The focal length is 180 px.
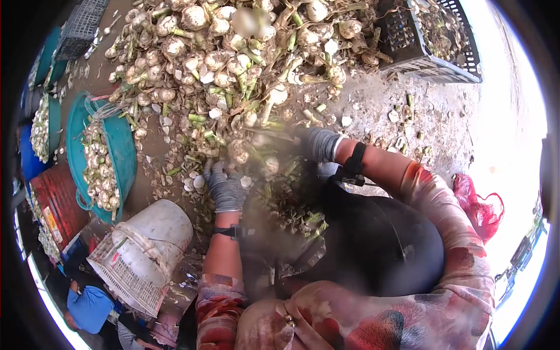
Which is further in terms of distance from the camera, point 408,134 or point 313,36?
point 408,134

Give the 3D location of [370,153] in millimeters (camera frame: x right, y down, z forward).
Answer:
(172, -48, 313)

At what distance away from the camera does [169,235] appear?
48.0 cm

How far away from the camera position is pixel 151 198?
23.46 inches

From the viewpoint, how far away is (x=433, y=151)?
0.490 meters

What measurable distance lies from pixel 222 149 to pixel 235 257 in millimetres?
273

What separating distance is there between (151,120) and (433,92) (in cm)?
99.6

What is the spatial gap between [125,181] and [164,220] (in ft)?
0.657

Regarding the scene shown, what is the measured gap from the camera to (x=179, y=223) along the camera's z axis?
1.826 ft

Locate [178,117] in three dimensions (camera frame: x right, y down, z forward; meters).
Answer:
(-0.323, -0.192, 0.473)

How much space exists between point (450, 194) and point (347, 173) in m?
0.231

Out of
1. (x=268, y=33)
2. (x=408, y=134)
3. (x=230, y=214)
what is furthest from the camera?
(x=408, y=134)

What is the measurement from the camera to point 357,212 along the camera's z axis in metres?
0.236

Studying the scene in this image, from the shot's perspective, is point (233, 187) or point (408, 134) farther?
point (408, 134)

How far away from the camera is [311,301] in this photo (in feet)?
0.563

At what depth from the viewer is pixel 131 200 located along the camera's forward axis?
0.605 m

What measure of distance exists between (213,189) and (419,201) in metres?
0.429

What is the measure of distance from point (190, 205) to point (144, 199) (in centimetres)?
24.8

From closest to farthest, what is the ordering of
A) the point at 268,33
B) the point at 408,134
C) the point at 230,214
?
the point at 268,33 < the point at 230,214 < the point at 408,134

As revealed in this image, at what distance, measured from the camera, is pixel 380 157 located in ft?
0.995

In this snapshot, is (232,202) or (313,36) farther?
(232,202)

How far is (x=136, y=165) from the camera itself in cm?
53.3

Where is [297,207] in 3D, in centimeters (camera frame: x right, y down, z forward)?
(4.9, 8.8, 54.7)
